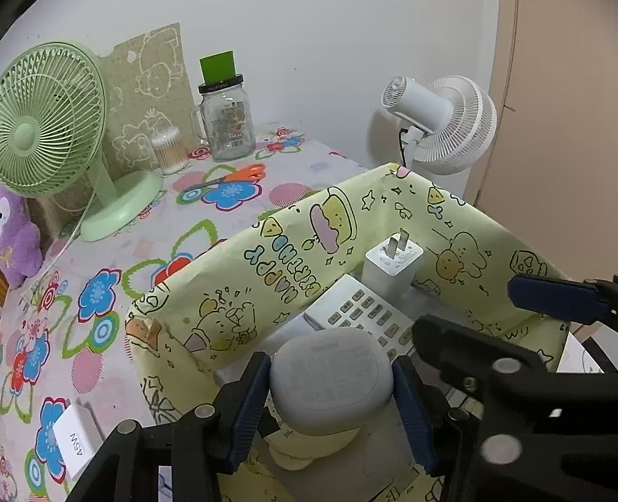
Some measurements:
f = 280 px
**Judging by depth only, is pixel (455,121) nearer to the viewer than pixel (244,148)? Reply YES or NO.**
NO

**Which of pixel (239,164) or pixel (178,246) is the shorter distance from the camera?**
Pixel (178,246) sits closer.

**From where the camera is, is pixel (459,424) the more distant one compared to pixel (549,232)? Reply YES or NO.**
NO

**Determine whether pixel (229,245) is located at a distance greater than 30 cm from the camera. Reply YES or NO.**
NO

